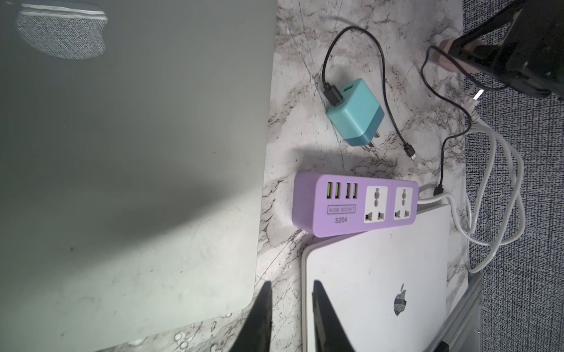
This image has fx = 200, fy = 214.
Operator: What gripper opening do I need for the teal charger located at (357, 115), in meters? Number only.
Robot: 0.044
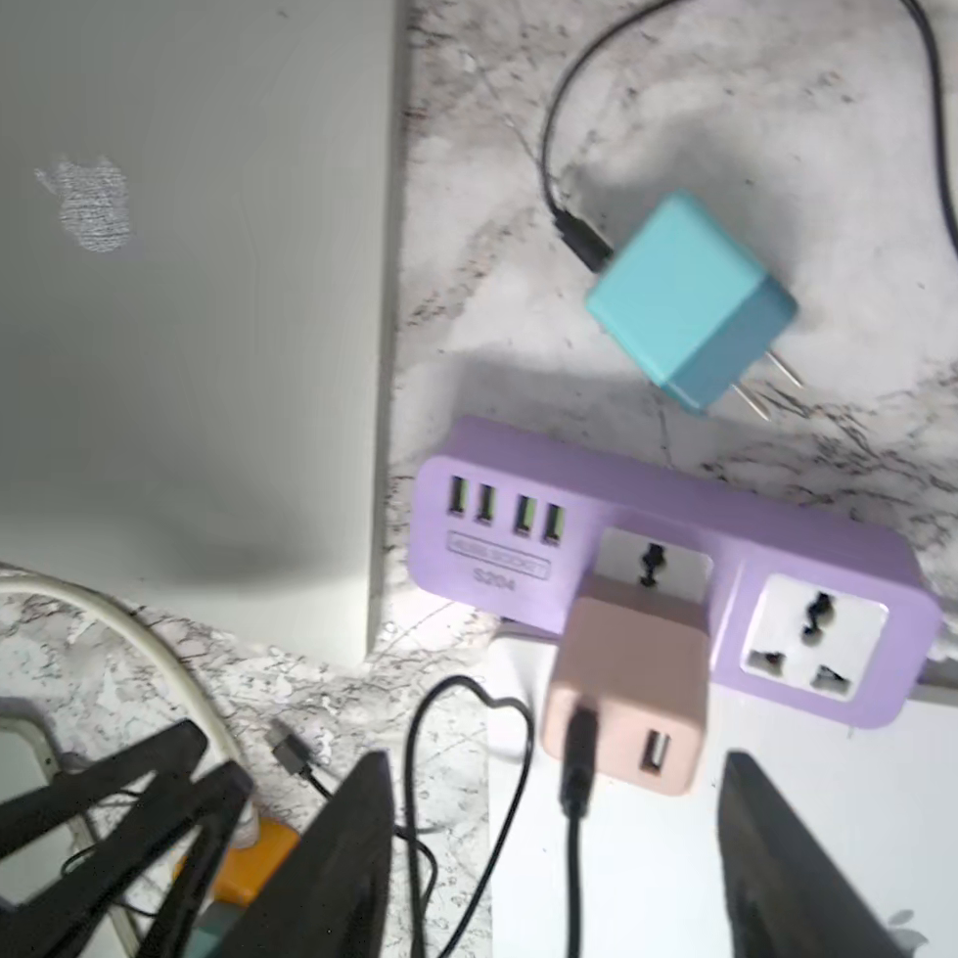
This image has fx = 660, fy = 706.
Operator: What gripper opening do I need for the small teal cube charger located at (690, 300), in meters? Number only.
Robot: 0.047
